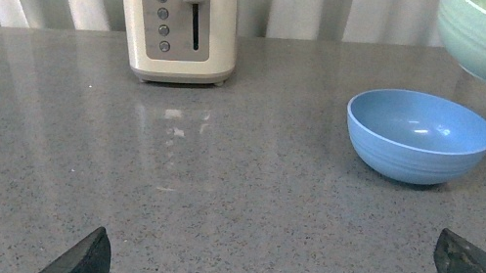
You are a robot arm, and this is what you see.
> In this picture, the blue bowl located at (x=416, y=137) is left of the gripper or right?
right
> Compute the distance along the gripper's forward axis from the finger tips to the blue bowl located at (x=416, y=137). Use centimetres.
31
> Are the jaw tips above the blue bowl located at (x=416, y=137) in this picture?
no
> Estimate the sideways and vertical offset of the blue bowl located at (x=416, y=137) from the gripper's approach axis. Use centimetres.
right by 19 and down by 12
